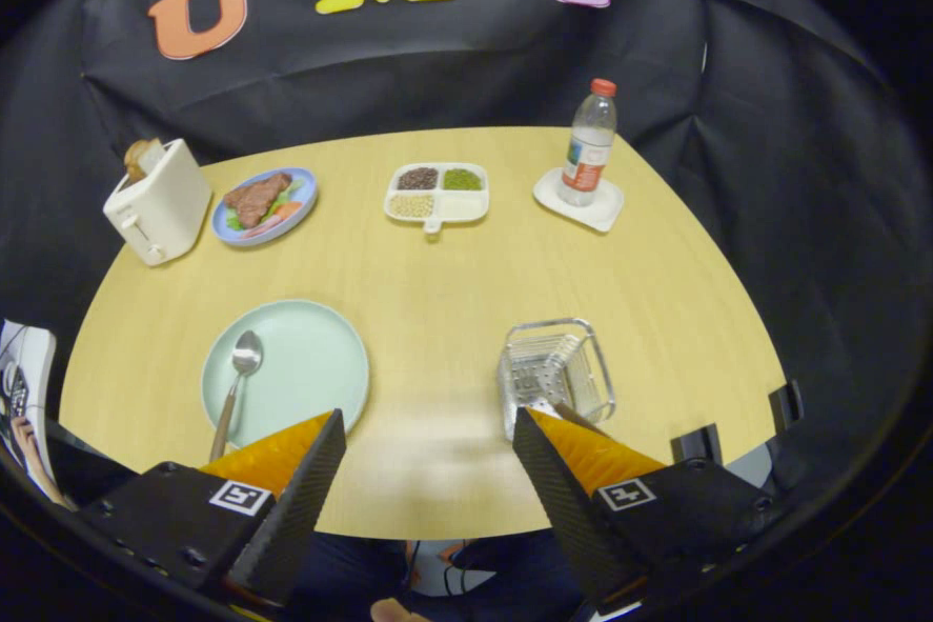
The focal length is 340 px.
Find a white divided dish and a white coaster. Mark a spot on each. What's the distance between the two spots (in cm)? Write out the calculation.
White divided dish: at (438, 191), depth ≈ 52.7 cm
White coaster: at (580, 201), depth ≈ 48.8 cm
Difference in the image plane ≈ 22.3 cm
Depth difference = 52.7 - 48.8 = 3.9 cm
Distance = sqrt(difference in the image plane^2 + depth difference^2) = sqrt(22.3^2 + 3.9^2) = 22.6 cm
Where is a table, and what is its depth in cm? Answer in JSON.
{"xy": [429, 292], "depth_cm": 41.3}
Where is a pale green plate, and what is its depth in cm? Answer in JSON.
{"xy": [307, 359], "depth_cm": 34.4}
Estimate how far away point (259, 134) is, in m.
0.774
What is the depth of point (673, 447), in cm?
22.9
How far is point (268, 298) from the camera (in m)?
0.418
